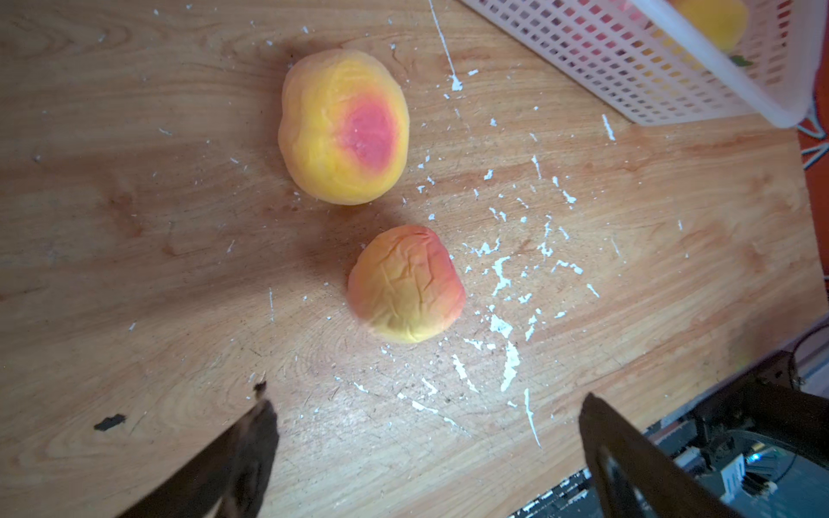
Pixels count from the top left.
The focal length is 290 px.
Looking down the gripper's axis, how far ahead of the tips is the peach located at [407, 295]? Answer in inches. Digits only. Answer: 2.6
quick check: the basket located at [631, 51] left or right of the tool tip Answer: right
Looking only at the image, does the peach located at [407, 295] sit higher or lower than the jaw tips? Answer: higher
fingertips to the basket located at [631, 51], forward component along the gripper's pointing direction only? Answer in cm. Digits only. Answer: 19.3
